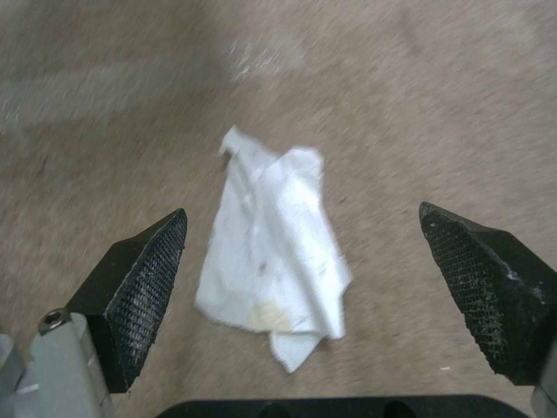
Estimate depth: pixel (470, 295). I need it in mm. Close to 95 mm.
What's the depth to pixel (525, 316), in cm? Pixel (525, 316) sits about 7.5 cm away.
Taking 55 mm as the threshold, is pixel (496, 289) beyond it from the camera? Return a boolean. true
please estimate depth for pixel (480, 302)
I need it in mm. I'd estimate 90 mm.
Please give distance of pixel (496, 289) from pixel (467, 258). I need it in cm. About 1.3 cm, straight-line.
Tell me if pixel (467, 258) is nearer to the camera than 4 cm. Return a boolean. false
